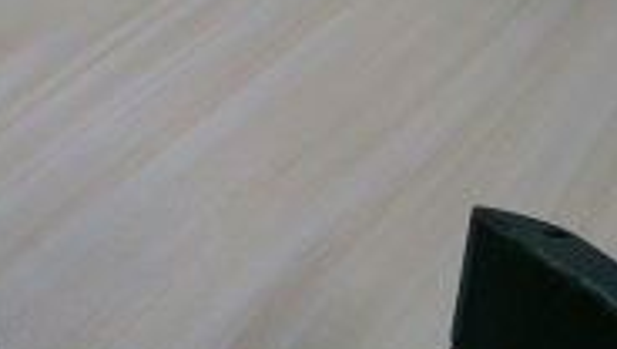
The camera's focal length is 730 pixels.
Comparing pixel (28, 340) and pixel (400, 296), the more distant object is pixel (400, 296).
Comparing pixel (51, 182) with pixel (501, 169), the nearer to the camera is pixel (51, 182).
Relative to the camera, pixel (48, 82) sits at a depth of 179 millimeters.
